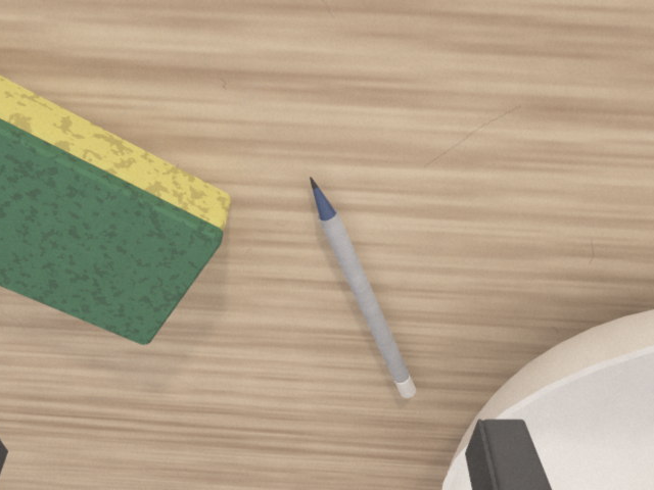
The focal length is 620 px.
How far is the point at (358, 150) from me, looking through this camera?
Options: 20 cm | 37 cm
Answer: 20 cm
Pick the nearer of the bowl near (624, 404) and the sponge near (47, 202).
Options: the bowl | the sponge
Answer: the sponge
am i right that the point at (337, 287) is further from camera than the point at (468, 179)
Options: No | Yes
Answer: Yes
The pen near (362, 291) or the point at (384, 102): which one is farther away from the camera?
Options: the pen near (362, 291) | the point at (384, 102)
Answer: the pen near (362, 291)
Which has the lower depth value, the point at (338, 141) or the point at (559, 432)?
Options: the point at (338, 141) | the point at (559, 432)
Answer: the point at (338, 141)
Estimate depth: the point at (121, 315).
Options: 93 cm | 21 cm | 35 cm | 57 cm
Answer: 21 cm
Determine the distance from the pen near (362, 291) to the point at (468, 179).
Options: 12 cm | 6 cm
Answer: 6 cm
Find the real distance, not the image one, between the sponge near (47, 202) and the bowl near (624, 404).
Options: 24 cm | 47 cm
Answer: 24 cm
